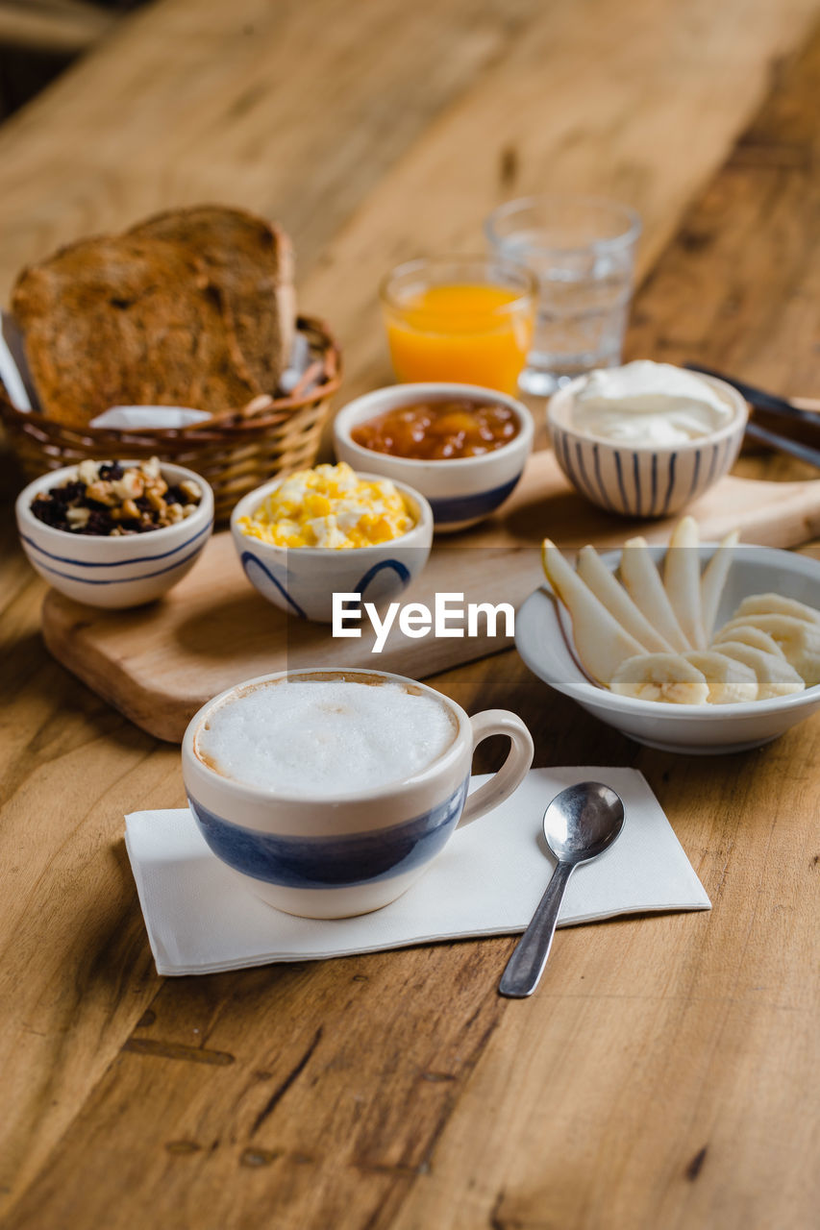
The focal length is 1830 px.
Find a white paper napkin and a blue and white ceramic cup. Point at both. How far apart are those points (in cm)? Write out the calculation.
White paper napkin: at (431, 905), depth ≈ 65.4 cm
Blue and white ceramic cup: at (352, 822), depth ≈ 61.3 cm
Offset in the image plane ≈ 4.4 cm
Depth offset = 65.4 - 61.3 = 4.1 cm
Distance = sqrt(offset in the image plane^2 + depth offset^2) = sqrt(4.4^2 + 4.1^2) = 6.0 cm
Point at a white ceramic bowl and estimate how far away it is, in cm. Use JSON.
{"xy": [439, 479], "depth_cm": 85.3}
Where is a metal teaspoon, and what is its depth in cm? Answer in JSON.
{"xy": [570, 846], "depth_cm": 67.5}
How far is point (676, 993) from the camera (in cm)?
62.7
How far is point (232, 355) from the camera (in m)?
0.94
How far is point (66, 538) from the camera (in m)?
0.78
